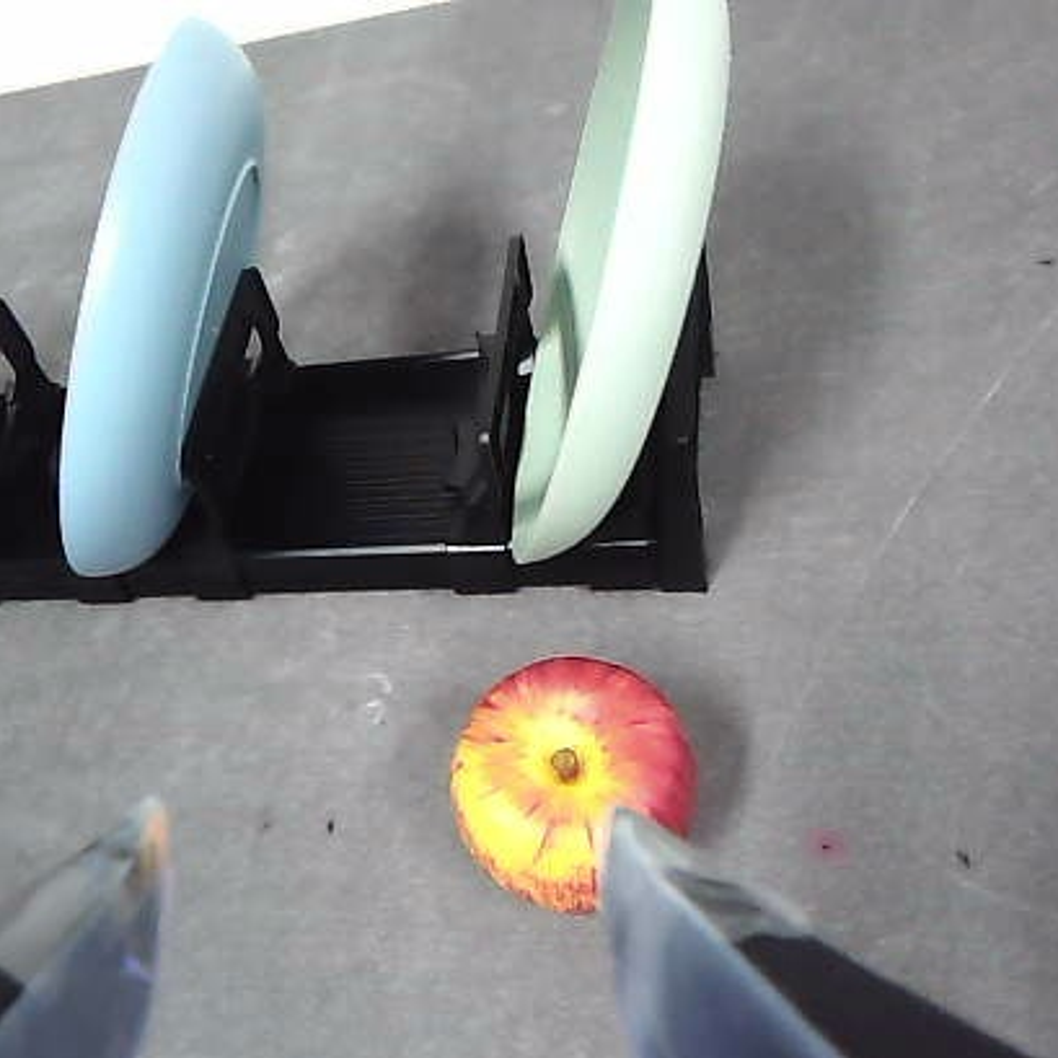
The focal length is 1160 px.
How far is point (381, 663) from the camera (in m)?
0.435
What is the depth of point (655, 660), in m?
0.403
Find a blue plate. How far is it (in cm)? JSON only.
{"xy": [174, 244], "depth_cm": 34.1}
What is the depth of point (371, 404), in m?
0.507
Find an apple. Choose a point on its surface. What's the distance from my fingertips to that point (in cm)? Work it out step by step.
Where the fingertips would meet: at (386, 842), depth ≈ 13.4 cm
Apple: at (570, 738), depth ≈ 32.3 cm
Ahead = object depth - fingertip depth = 32.3 - 13.4 = 18.9 cm
Right of the fingertips ≈ 5.1 cm
Down from the fingertips ≈ 0.8 cm
Distance = √(ahead² + right² + down²) = √(18.9² + 5.1² + 0.8²) = 19.6 cm
